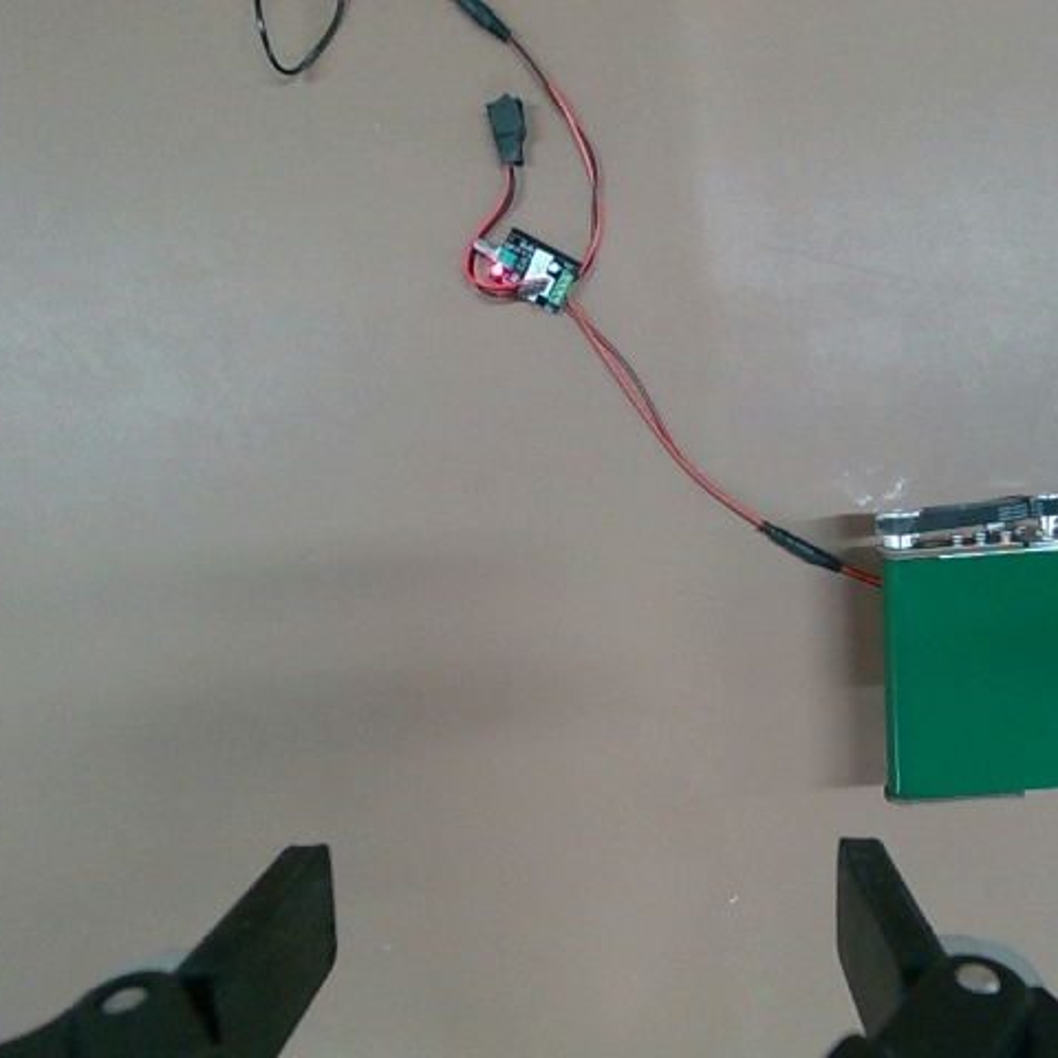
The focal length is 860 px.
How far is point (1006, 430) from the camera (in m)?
0.552
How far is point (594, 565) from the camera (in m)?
0.566
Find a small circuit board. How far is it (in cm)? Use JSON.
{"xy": [532, 263], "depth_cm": 52.5}
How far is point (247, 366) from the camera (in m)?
0.545
